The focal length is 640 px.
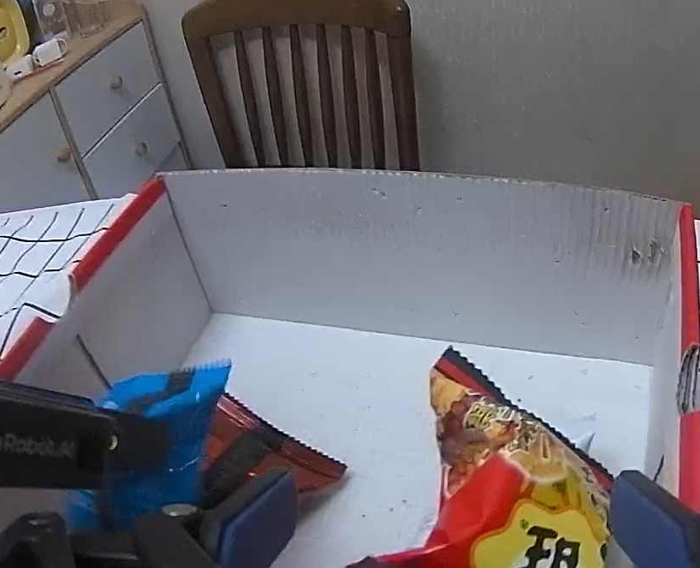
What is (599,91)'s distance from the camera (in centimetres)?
98.7

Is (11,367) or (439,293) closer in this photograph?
(11,367)

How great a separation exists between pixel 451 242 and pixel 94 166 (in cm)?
83.6

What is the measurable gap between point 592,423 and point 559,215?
104mm

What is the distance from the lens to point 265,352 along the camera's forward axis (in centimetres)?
37.0

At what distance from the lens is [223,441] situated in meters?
0.27

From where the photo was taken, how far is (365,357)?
1.155 ft

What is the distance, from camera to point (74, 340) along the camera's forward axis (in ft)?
0.94

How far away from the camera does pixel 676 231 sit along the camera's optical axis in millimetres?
248

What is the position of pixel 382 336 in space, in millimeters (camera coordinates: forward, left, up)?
(360, -18, -30)

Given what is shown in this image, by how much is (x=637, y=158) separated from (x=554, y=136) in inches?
6.31

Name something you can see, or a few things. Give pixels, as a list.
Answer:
- blue packet (189,422)
- red-and-yellow bag (538,561)

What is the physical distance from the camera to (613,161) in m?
1.06

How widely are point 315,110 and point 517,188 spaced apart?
2.929 feet

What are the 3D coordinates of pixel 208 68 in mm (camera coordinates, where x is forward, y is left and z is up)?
(1096, 266, 391)

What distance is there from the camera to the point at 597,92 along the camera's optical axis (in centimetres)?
99.0

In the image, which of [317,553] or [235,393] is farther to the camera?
[235,393]

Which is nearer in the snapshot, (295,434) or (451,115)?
(295,434)
